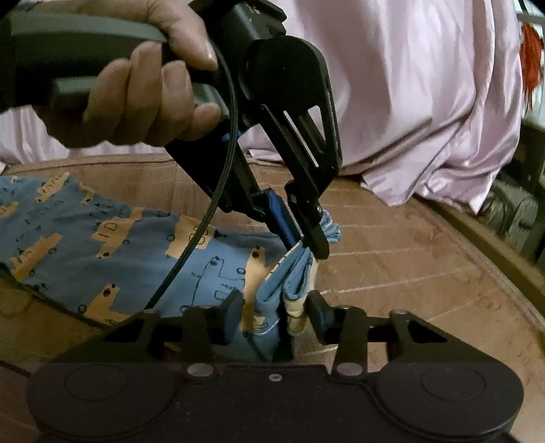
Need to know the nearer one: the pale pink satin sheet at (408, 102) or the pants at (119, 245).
the pants

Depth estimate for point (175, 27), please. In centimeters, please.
about 7.5 cm

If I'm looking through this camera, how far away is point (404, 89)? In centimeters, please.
about 32.8 cm

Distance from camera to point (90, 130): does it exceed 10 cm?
no

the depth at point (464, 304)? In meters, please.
about 0.240 m

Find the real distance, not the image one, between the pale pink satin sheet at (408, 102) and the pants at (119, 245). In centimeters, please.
about 45.6 cm

